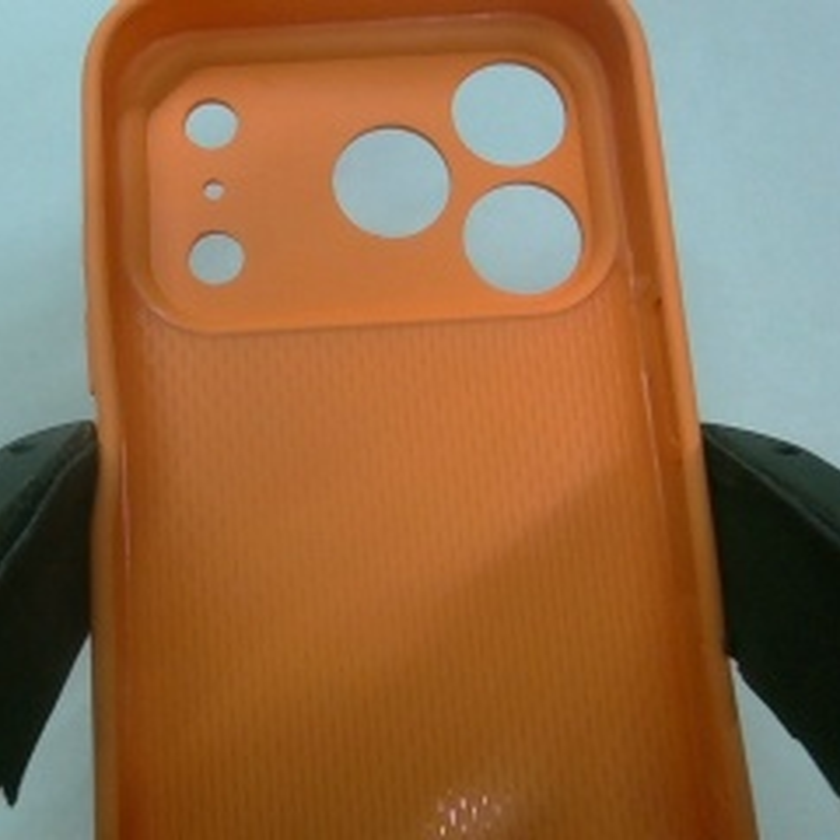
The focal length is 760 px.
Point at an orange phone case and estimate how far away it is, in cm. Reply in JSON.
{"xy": [407, 610], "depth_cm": 8.6}
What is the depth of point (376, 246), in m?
0.094
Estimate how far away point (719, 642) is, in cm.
8.2
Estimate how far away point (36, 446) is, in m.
0.084
